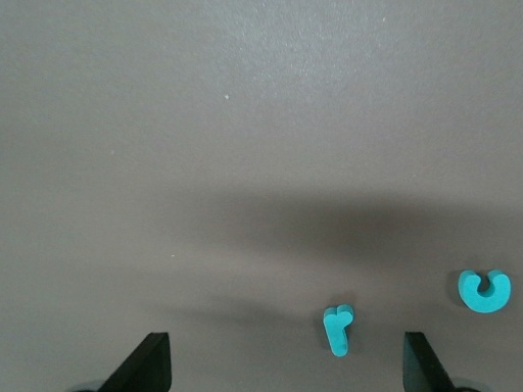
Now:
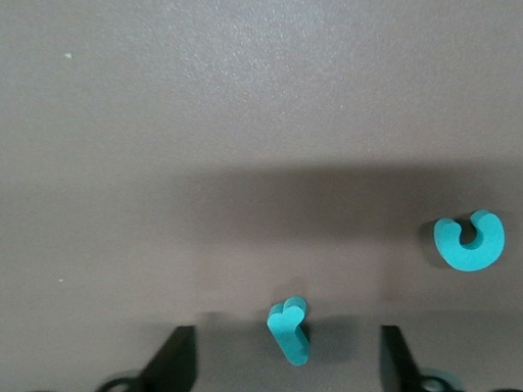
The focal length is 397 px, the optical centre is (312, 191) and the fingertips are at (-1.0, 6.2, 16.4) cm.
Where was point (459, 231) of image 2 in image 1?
[478, 282]
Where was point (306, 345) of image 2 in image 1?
[346, 342]
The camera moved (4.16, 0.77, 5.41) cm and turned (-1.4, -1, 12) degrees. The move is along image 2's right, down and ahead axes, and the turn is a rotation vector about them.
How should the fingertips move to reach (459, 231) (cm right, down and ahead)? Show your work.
Match in image 1: (478, 282)
Lens distortion: small
With the camera's turn undone = (478, 282) rotated by (1.4, 1, -12) degrees = (500, 235)
Parallax in x = 500 - 459 = 41 px
Pixels from centre = 500 - 312 = 188 px
Depth = (focal length * move right - pixels from centre * move ahead) / parallax = (397 * 4.16 - 188 * 5.41) / 41 = (1651.52 - 1017.08) / 41 = 634.44 / 41 = 15.5 cm
Right of the camera = (x - centre x) * depth / focal length = (459 - 312) * 15.5 / 397 = 5.7 cm
Down from the camera = (y - centre y) * depth / focal length = (231 - 191) * 15.5 / 397 = 1.6 cm
Offset = (right, down, depth) - fingertips = (5.7, 1.6, 15.5) - (-1.0, 6.2, 16.4) = (6.7, -4.6, -0.9) cm
Between the fingers? no
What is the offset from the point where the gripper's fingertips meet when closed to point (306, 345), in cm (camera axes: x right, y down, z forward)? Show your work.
Match in image 1: (346, 342)
Lens distortion: small
With the camera's turn undone = (346, 342) rotated by (1.4, 1, -12) degrees = (382, 320)
Parallax in x = 382 - 306 = 76 px
Pixels from centre = 382 - 312 = 70 px
Depth = (focal length * move right - pixels from centre * move ahead) / parallax = (397 * 4.16 - 70 * 5.41) / 76 = (1651.52 - 378.7) / 76 = 1272.82 / 76 = 16.7 cm
Right of the camera = (x - centre x) * depth / focal length = (306 - 312) * 16.7 / 397 = -0.3 cm
Down from the camera = (y - centre y) * depth / focal length = (345 - 191) * 16.7 / 397 = 6.5 cm
Offset = (right, down, depth) - fingertips = (-0.3, 6.5, 16.7) - (-1.0, 6.2, 16.4) = (0.7, 0.3, 0.3) cm
Between the fingers? yes
